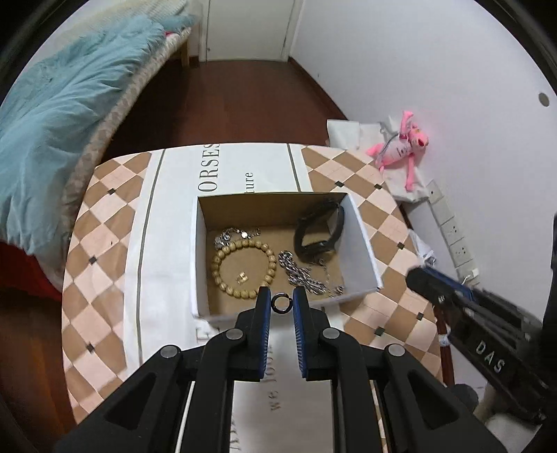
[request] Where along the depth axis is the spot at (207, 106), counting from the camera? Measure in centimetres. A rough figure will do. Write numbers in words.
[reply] One hundred thirteen centimetres.
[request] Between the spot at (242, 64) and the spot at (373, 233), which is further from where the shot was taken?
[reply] The spot at (242, 64).
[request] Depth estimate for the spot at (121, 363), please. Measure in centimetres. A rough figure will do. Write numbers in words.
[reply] Seventeen centimetres.
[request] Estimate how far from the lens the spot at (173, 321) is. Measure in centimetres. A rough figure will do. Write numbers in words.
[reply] Twenty-one centimetres.
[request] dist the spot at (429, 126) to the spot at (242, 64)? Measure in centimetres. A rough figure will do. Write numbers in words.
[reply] One hundred eighty-five centimetres.
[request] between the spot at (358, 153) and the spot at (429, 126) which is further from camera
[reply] The spot at (429, 126).
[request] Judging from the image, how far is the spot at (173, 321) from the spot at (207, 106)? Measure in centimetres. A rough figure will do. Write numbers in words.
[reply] One hundred thirty-four centimetres.
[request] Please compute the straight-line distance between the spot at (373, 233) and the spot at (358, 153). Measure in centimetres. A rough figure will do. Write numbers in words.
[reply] Nineteen centimetres.
